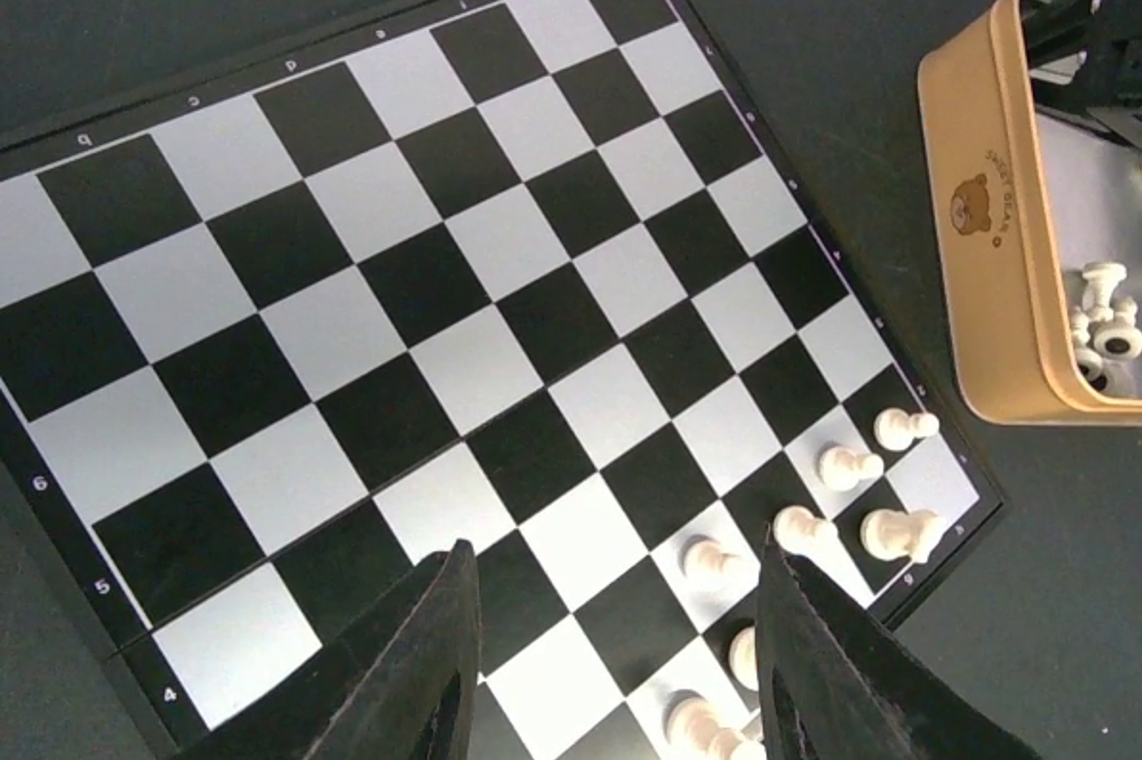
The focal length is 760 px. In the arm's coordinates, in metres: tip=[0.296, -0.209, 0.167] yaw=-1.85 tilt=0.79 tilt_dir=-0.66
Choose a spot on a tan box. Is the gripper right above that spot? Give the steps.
Tan box: at (978, 215)
Where the gripper would land: (455, 564)
Gap right in the image ≈ 0.206 m
Gap up in the image ≈ 0.142 m
Image right, in the arm's axes = (cos(yaw), sin(yaw)) = (cos(-1.85), sin(-1.85)) = (-0.276, -0.961)
Image up, in the arm's axes = (-sin(yaw), cos(yaw)) = (0.961, -0.276)
Move = gap right * image right + gap up * image up = 0.206 * (-0.276, -0.961) + 0.142 * (0.961, -0.276) = (0.080, -0.237) m
Target = tip + move = (0.296, -0.209) + (0.080, -0.237) = (0.376, -0.446) m
Length of the move = sqrt(0.080^2 + (-0.237)^2) = 0.250 m
Lined up (within 0.02 m)? 0.250 >= 0.02, so no
